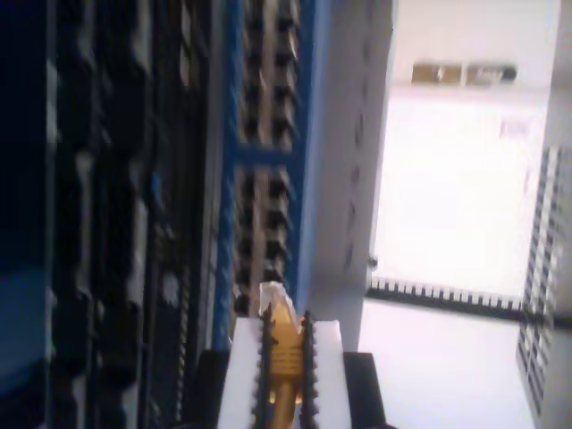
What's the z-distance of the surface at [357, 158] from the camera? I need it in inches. Maybe 14.9 inches.
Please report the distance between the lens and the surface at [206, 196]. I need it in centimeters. Looks like 26.2 centimeters.
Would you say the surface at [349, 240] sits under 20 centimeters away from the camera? Nope
